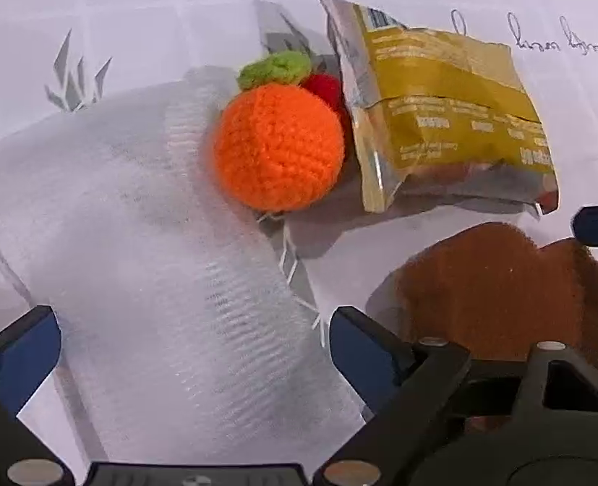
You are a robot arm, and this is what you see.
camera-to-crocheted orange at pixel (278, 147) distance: 15.5 cm
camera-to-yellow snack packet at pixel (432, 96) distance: 18.2 cm
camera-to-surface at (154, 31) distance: 18.7 cm
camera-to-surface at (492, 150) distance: 19.2 cm
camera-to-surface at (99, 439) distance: 14.7 cm
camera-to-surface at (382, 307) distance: 19.6 cm
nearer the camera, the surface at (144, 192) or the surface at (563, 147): the surface at (144, 192)
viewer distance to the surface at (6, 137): 15.6 cm
